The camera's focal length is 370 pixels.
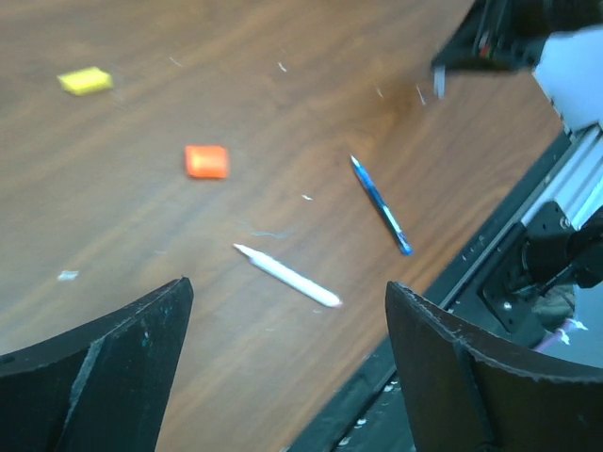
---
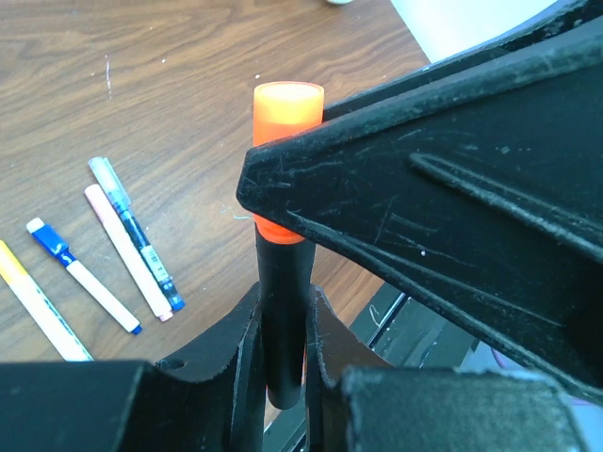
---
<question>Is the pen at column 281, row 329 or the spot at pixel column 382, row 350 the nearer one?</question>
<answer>The pen at column 281, row 329.</answer>
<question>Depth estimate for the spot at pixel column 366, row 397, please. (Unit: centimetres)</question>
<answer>3.1 centimetres.</answer>
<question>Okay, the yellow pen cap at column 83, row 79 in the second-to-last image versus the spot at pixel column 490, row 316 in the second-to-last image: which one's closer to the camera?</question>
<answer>The yellow pen cap at column 83, row 79 in the second-to-last image.</answer>
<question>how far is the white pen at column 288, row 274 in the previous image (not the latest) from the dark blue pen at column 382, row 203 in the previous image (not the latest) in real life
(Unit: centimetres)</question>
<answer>13.1 centimetres.</answer>
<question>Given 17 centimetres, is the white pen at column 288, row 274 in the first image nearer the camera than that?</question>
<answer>No.</answer>
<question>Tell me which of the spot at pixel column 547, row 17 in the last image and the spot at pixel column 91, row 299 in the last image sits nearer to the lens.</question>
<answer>The spot at pixel column 547, row 17 in the last image.</answer>
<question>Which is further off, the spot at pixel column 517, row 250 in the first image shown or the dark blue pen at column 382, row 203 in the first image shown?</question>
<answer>The spot at pixel column 517, row 250 in the first image shown.</answer>
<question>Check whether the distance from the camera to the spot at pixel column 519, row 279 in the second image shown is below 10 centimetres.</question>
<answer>Yes.</answer>
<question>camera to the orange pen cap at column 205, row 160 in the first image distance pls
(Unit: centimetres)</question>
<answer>31.8 centimetres.</answer>
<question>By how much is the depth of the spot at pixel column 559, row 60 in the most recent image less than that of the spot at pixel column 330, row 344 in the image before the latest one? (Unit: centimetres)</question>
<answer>29.8 centimetres.</answer>
